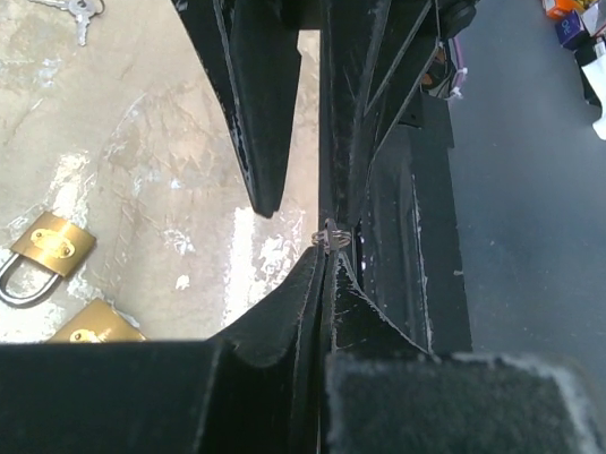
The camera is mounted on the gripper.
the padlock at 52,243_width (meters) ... 0.036
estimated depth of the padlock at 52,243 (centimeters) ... 28.0
